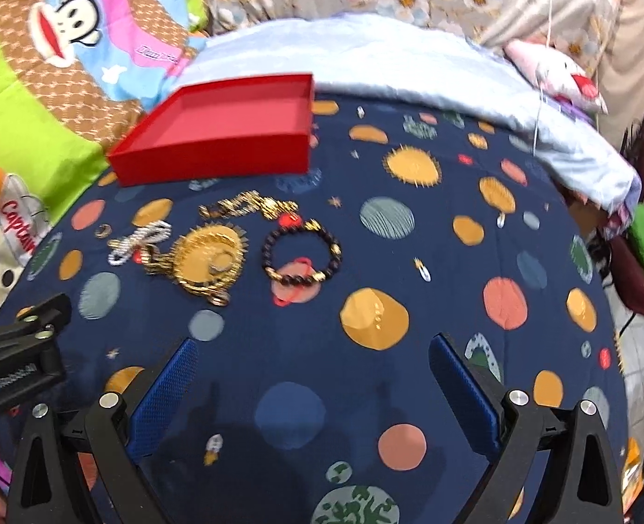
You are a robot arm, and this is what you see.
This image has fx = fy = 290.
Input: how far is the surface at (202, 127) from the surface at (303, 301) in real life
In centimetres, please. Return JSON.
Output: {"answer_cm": 33.4}
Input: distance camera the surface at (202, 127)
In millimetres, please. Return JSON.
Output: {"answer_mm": 375}
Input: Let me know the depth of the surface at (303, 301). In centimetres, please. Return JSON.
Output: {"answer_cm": 20.3}
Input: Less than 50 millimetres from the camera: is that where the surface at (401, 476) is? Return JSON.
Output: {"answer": false}
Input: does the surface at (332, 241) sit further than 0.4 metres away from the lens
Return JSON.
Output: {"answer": false}
